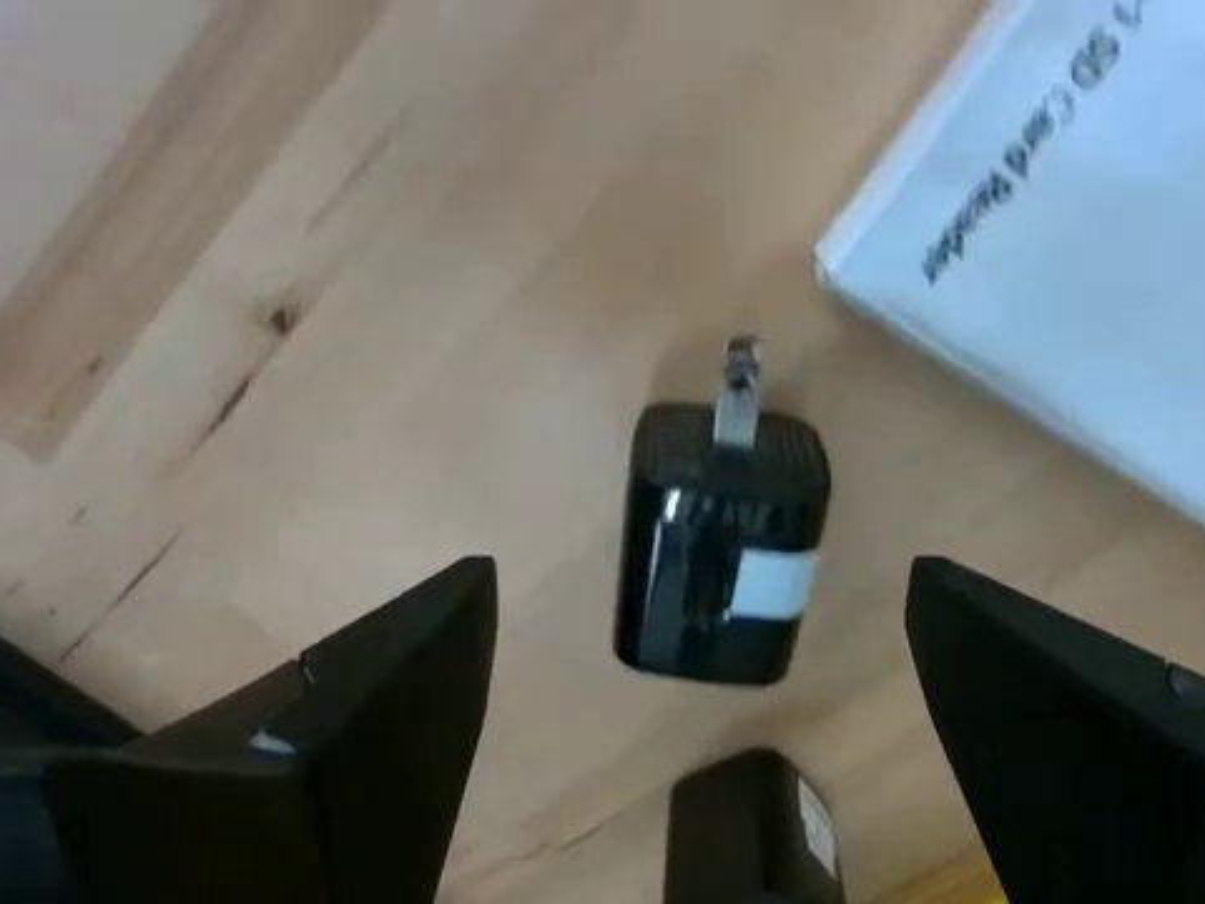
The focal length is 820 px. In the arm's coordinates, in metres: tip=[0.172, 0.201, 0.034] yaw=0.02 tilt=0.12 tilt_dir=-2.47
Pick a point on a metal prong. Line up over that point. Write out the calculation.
Metal prong: at (739, 403)
Where the gripper would land: (722, 536)
Gap right in the image ≈ 0.001 m
Gap up in the image ≈ 0.017 m
Image right, in the arm's axes = (cos(yaw), sin(yaw)) = (cos(0.02), sin(0.02)) = (1.000, 0.020)
Image up, in the arm's axes = (-sin(yaw), cos(yaw)) = (-0.020, 1.000)
Move = gap right × image right + gap up × image up = 0.001 × (1.000, 0.020) + 0.017 × (-0.020, 1.000) = (0.001, 0.017) m
New position = tip + move = (0.172, 0.201) + (0.001, 0.017) = (0.173, 0.218) m
Distance to move = √(0.001² + 0.017²) = 0.017 m
Already lined up (within 0.02 m)? 0.017 < 0.02, so yes
